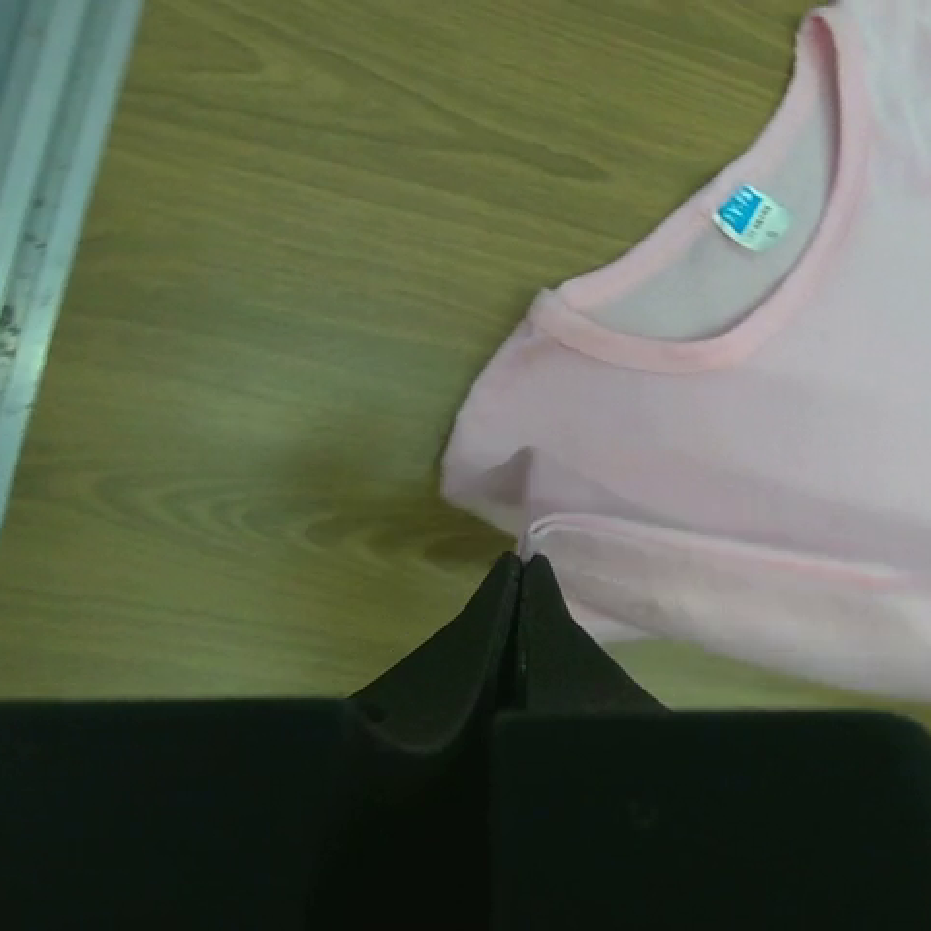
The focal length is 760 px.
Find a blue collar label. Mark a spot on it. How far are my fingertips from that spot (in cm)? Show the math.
Where the fingertips would meet: pixel (521, 570), depth ≈ 14.9 cm
Blue collar label: pixel (747, 216), depth ≈ 32.0 cm
Ahead = object depth - fingertip depth = 32.0 - 14.9 = 17.1 cm
Right of the fingertips ≈ 8.8 cm
Down from the fingertips ≈ -12.8 cm
Straight-line distance = √(ahead² + right² + down²) = √(17.1² + 8.8² + (-12.8)²) = 23.1 cm
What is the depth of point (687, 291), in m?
0.31
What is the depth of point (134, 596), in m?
0.27
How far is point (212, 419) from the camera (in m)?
0.27
